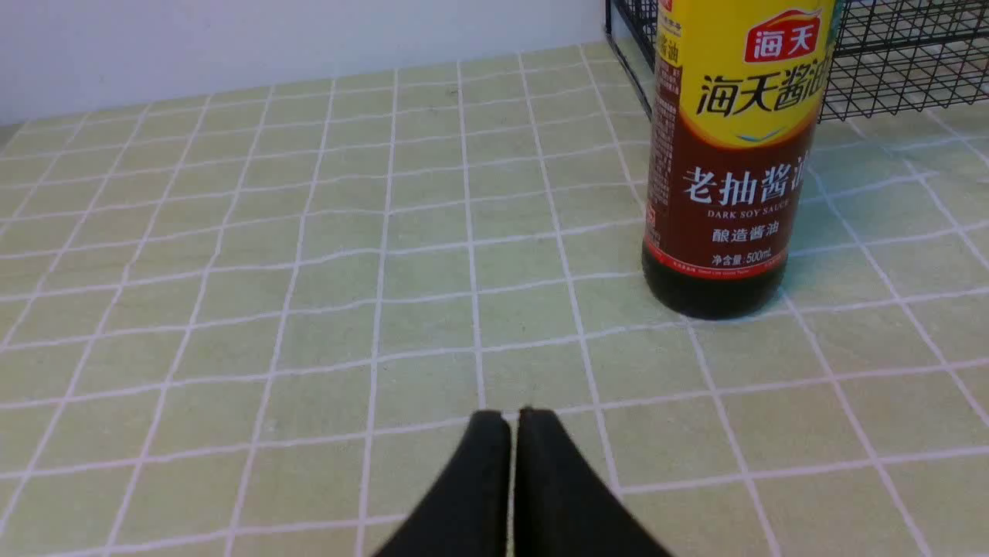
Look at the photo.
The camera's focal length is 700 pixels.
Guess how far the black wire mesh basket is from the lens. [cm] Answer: 49.4
